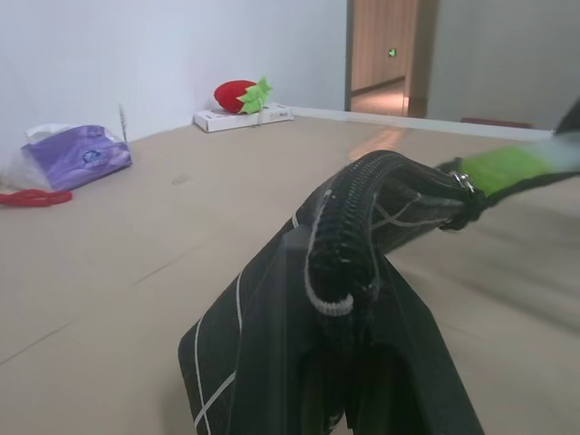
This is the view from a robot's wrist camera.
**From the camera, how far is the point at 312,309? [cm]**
It's roughly 6.2 cm from the lens.

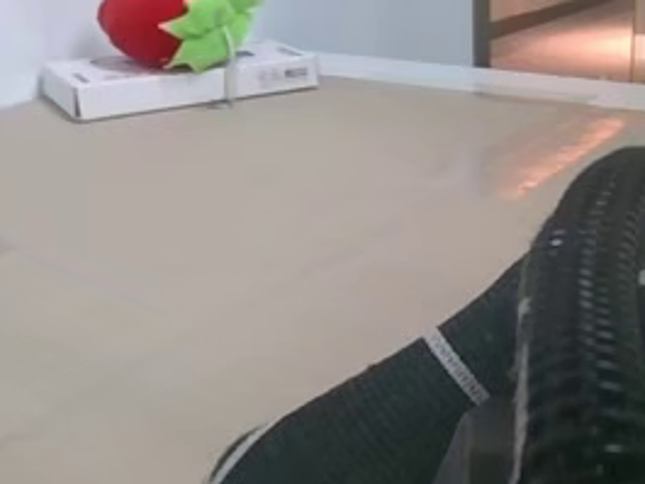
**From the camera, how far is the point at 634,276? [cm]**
It's roughly 7.2 cm from the lens.

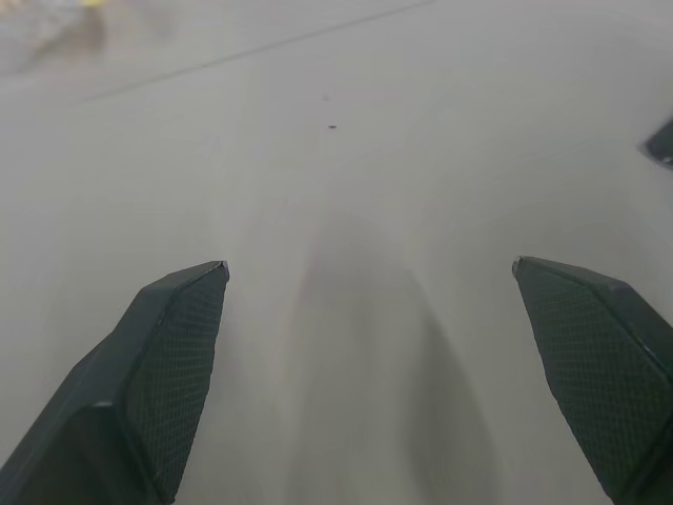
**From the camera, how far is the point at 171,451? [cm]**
It's roughly 6.7 cm from the lens.

